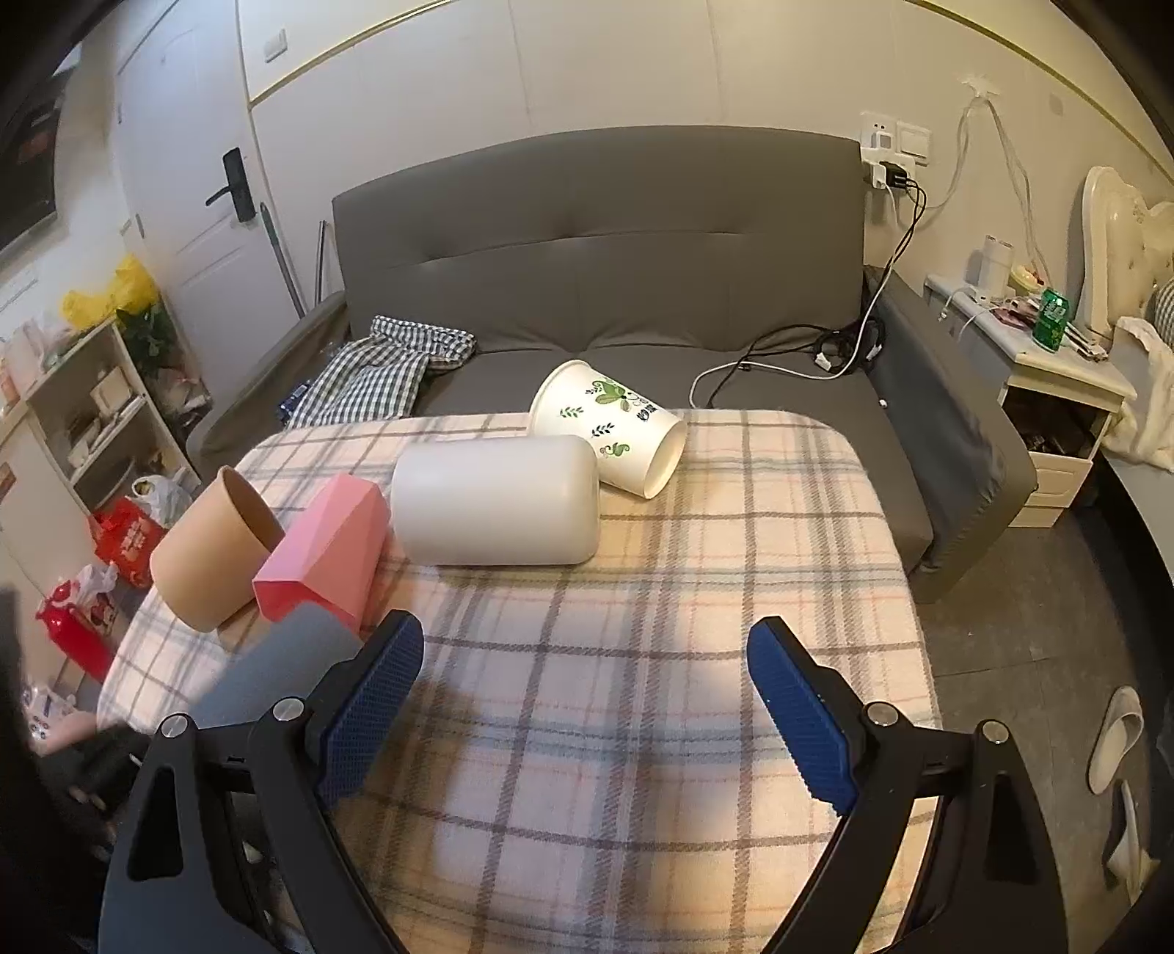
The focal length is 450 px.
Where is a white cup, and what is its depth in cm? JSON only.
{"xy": [637, 442], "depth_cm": 25.0}
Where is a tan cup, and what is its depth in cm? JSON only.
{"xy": [205, 564], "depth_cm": 20.4}
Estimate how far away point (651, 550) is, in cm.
25.5
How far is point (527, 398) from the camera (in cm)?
77.5
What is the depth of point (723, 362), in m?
0.792
